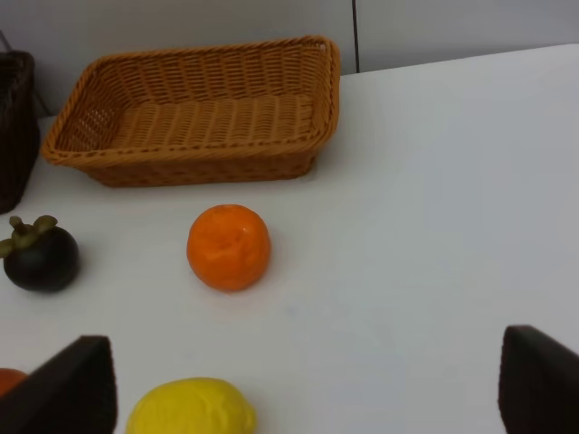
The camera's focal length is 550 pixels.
- Sweeping sideways from the photo's centre, which direction gets you to the edge without ever passing the yellow lemon, left or right?
- Right
- If something struck the yellow lemon on its left as seen in the photo, would the yellow lemon move toward the edge or the middle of the frame?
- The middle
